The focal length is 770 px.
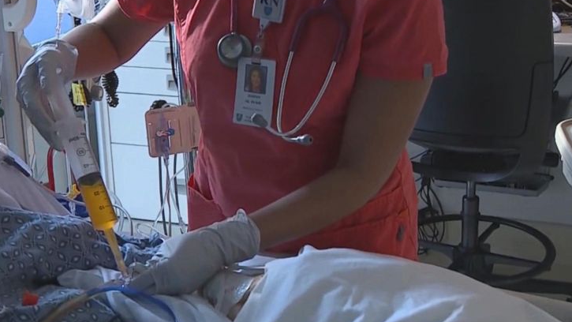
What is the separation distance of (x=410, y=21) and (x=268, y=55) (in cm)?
22

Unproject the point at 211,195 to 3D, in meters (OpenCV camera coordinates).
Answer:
(-0.12, 0.06, 1.28)

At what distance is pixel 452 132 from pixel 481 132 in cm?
8

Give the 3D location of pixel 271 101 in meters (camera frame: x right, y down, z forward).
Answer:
(-0.02, -0.09, 1.13)

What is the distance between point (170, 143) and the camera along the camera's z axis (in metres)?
1.86

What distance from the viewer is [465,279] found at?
78 cm

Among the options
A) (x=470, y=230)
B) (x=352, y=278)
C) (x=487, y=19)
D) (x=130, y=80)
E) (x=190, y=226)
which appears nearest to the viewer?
(x=352, y=278)

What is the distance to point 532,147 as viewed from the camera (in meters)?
2.01

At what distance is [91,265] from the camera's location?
3.32 ft

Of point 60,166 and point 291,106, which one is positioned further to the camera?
point 60,166

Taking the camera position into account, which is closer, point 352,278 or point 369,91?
point 352,278

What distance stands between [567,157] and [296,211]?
1.24ft

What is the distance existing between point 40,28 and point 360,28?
1.64 metres

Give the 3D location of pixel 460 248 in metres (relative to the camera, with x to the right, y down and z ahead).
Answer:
(0.53, 0.26, 2.35)

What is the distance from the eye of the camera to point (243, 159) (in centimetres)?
119

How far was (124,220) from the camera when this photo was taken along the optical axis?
2.82 meters

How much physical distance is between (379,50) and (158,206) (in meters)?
2.05

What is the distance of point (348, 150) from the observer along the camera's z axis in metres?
1.13

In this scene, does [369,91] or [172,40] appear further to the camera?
[172,40]

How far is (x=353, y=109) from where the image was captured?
1.13m

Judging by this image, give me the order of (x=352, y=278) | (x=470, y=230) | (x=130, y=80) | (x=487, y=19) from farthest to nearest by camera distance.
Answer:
(x=130, y=80) → (x=470, y=230) → (x=487, y=19) → (x=352, y=278)

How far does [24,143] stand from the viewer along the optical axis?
5.89 feet
